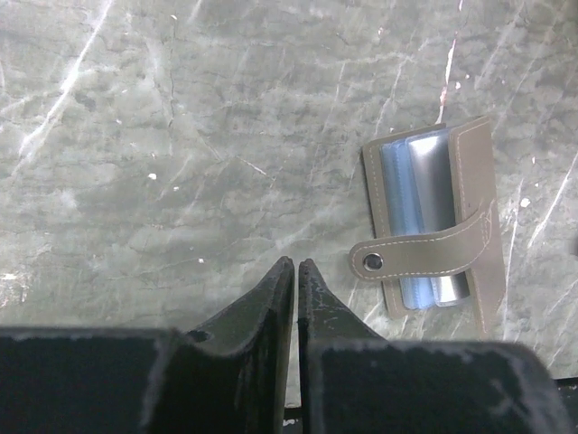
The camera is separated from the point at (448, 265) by 6.8 in.
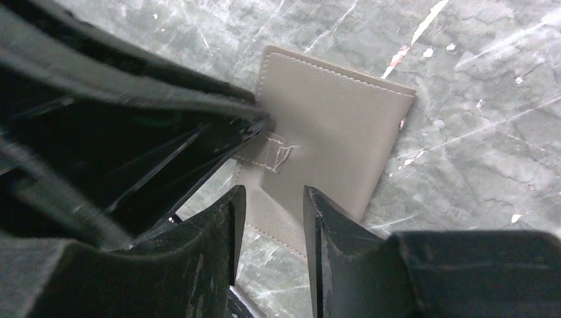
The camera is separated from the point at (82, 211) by 3.5 in.
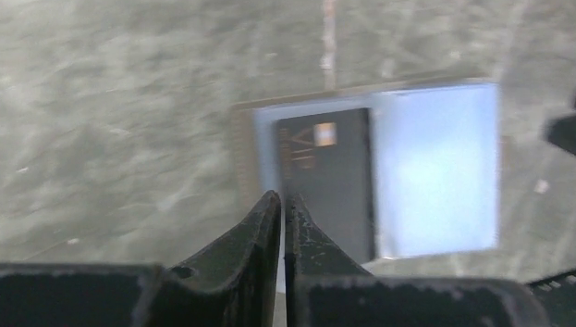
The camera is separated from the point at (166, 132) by 7.1 in.
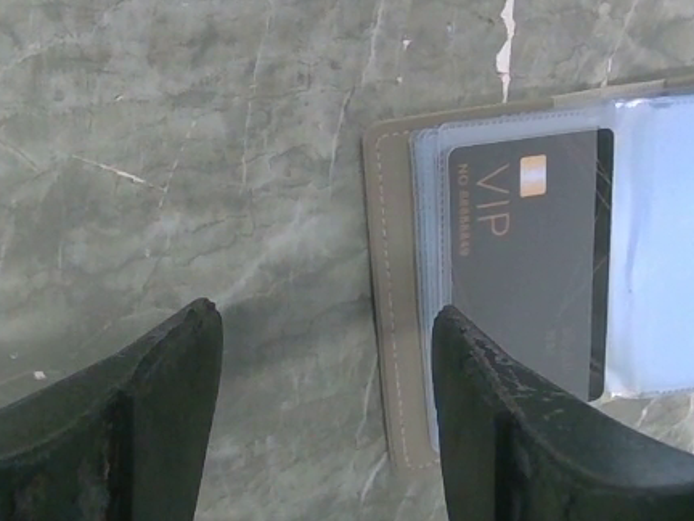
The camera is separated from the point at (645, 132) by 7.9 in.
